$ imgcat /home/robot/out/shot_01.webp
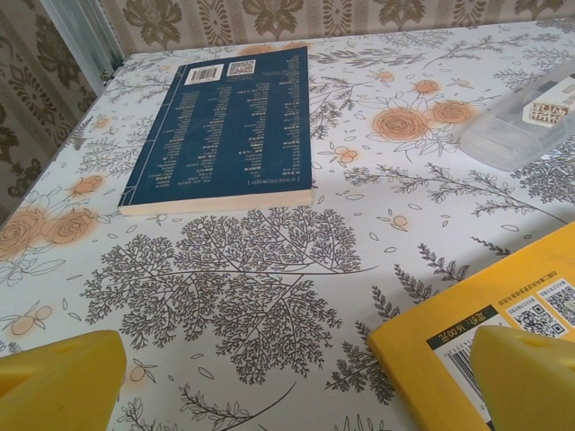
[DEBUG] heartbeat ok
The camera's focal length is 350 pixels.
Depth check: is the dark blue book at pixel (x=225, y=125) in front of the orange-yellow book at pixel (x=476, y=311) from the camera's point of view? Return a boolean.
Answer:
false
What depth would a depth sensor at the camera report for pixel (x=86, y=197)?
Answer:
Approximately 247 mm.
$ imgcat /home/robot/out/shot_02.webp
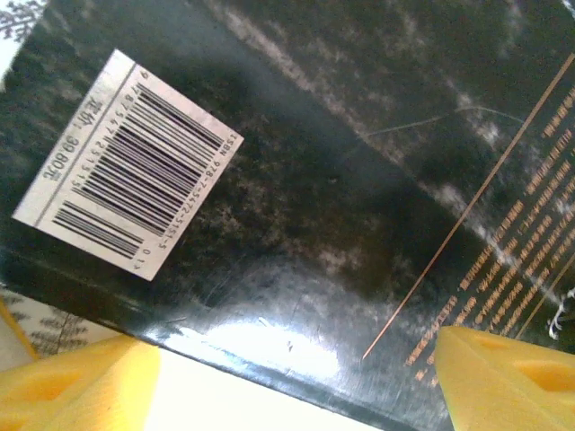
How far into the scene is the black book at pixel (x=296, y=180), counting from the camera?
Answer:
82 mm, roughly.
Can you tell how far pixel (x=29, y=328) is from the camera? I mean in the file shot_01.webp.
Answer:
Around 186 mm.
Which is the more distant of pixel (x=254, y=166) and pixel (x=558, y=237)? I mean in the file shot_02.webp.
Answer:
Pixel (x=558, y=237), I'd say.
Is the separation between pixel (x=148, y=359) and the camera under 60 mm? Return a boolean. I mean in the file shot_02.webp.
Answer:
false
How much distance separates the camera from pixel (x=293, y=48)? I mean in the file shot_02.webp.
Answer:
The camera is 74 mm from pixel (x=293, y=48).
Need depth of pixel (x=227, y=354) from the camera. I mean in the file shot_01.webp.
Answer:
I'd say 166 mm.
